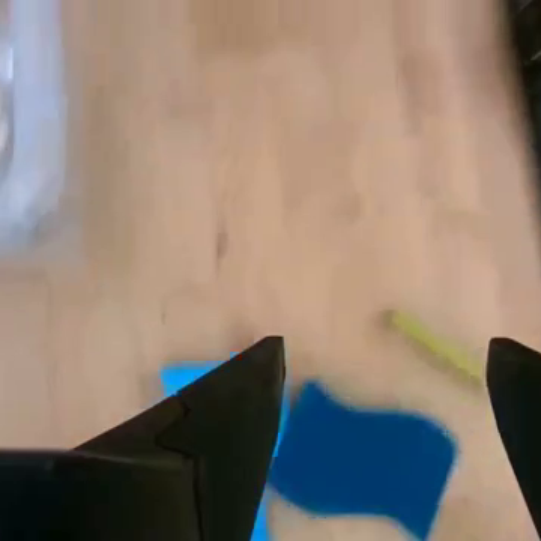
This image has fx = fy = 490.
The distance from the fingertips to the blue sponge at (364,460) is 199 mm.
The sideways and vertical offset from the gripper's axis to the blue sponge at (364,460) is 9 mm to the right and 145 mm down.
